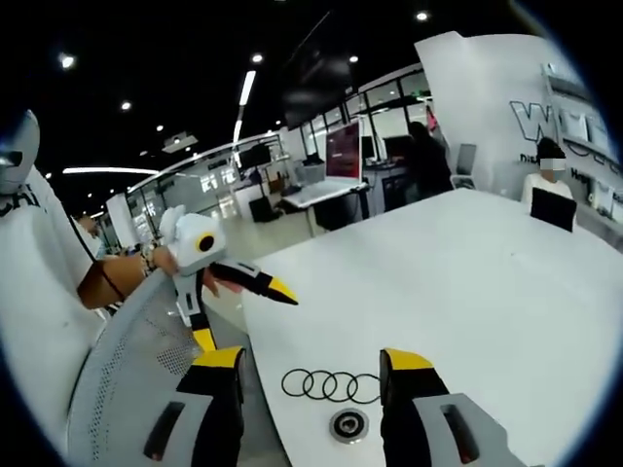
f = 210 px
**Question:** Measure the straight-line distance from point (268, 245) to the wheel at (349, 424). Measure in cm. Reply in plain English.
**Answer:** About 272 centimetres, straight-line.

**Question:** Check which of the wheel at (349, 424) and point (264, 190) is farther from the camera. Reply in plain English.
**Answer:** Point (264, 190) is the farther one.

**Question:** At what distance from the camera does point (232, 148) appear? Measure in cm. Reply in plain English.
**Answer:** About 490 centimetres from the camera.

